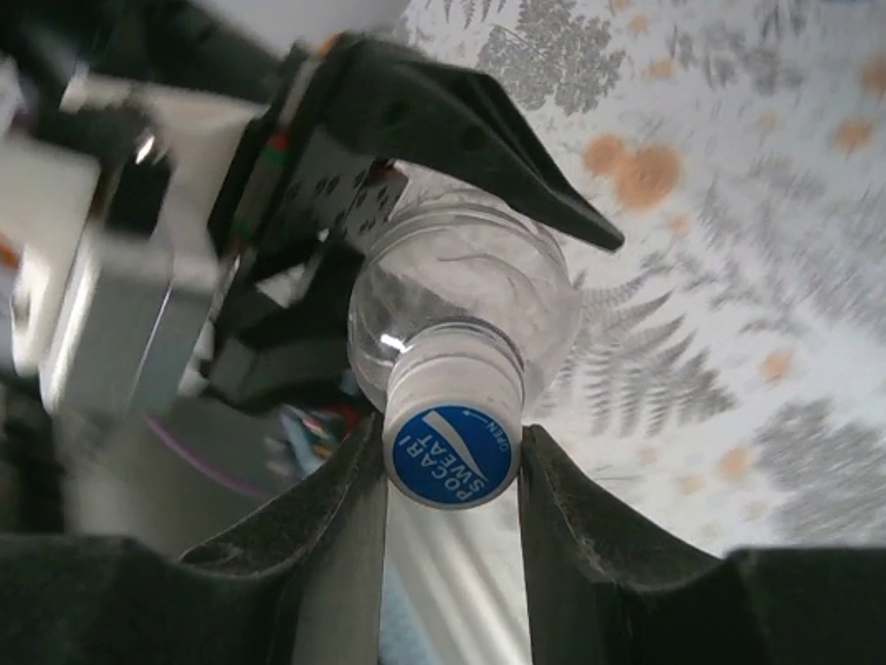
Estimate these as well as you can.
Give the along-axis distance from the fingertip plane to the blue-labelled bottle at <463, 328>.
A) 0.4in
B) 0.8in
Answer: B
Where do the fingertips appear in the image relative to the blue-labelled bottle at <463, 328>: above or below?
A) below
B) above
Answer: A
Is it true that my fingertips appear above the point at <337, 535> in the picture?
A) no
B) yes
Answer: B
